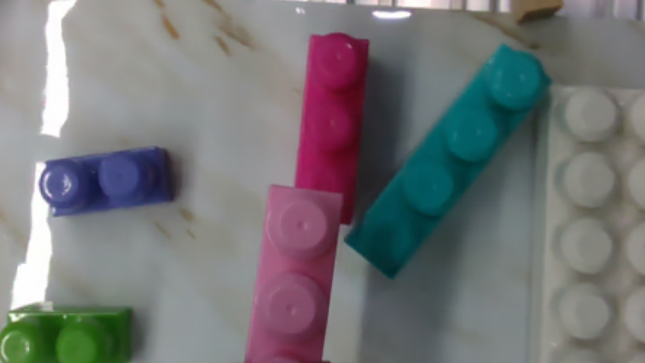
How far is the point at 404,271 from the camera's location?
366mm

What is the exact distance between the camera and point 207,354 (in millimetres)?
365

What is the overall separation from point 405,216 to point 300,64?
0.11 metres

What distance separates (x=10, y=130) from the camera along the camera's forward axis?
372 millimetres

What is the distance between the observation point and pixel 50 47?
0.37m

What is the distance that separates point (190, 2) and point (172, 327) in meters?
0.18

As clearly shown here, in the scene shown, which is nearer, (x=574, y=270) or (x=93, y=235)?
(x=574, y=270)

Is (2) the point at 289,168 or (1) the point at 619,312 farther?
(2) the point at 289,168

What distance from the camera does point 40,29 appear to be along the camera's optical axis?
1.227ft

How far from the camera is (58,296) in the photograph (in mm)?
368

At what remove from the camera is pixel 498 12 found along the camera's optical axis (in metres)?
0.37

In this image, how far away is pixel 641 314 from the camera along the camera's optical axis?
0.33 meters

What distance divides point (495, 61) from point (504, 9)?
0.07 metres

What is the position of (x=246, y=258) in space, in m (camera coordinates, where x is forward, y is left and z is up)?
(0.367, 0.043, -0.043)

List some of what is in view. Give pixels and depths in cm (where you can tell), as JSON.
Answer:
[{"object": "teal brick", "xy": [447, 156], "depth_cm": 32.3}, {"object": "light pink Mega Blok", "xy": [296, 280]}, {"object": "purple brick", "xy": [105, 181], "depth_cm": 33.3}, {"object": "magenta brick", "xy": [332, 111], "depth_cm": 31.3}]

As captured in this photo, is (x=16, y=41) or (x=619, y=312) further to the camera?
(x=16, y=41)

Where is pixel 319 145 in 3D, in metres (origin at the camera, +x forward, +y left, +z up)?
(0.316, 0.001, 0.017)

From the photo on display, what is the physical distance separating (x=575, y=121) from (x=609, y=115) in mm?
15
